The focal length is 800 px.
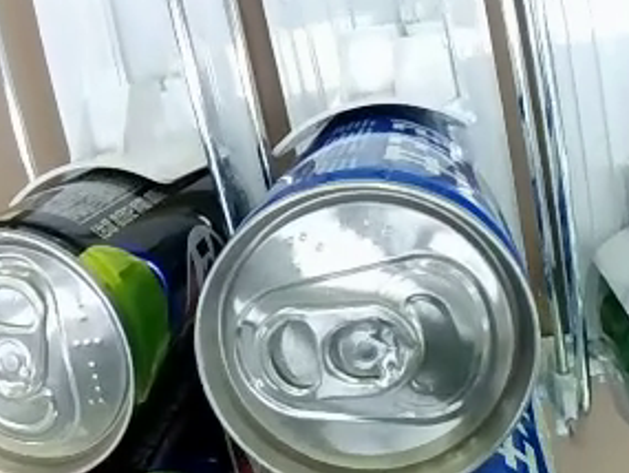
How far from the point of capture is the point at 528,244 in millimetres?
245

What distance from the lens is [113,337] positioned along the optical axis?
14.1 cm

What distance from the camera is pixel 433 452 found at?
0.392 ft

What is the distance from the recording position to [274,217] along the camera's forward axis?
0.379 ft

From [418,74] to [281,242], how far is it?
132mm

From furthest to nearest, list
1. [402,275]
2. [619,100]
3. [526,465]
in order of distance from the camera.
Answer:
1. [619,100]
2. [526,465]
3. [402,275]

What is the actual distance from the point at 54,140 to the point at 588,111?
0.569 ft

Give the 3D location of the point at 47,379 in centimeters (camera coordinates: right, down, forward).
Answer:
(-5.1, 2.6, 14.5)

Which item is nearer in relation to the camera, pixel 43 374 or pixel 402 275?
pixel 402 275

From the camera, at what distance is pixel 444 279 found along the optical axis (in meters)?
0.113

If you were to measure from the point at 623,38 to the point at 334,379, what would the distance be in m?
0.159

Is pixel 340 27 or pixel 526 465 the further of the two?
pixel 340 27

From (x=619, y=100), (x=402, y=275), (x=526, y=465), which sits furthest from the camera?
(x=619, y=100)

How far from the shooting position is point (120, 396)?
0.143 m

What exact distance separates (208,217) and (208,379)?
86 millimetres

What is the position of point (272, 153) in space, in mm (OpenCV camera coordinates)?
(-13, -26, 247)

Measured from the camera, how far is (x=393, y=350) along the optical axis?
116 mm

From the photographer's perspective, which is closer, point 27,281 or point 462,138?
point 27,281

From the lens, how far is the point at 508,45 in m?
0.230

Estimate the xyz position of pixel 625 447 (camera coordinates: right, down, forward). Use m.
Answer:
(0.113, 0.075, 0.269)

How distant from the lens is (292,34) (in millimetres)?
235

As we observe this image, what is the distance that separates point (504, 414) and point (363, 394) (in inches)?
0.86

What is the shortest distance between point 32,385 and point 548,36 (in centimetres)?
17.1
